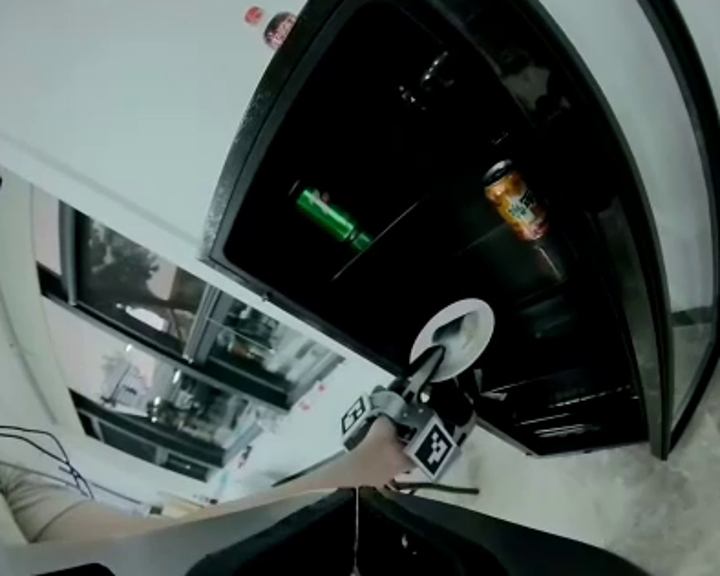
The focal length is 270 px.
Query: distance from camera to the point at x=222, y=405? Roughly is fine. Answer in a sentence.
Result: The point at x=222, y=405 appears at a camera distance of 72 in.
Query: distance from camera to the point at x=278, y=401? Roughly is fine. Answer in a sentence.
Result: The point at x=278, y=401 appears at a camera distance of 63 in.
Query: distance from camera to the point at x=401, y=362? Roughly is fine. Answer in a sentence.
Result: The point at x=401, y=362 appears at a camera distance of 17 in.
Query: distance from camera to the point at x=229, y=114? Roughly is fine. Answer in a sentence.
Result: The point at x=229, y=114 appears at a camera distance of 20 in.
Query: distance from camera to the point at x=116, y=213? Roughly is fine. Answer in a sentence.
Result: The point at x=116, y=213 appears at a camera distance of 25 in.
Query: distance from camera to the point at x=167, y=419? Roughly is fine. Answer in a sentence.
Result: The point at x=167, y=419 appears at a camera distance of 79 in.
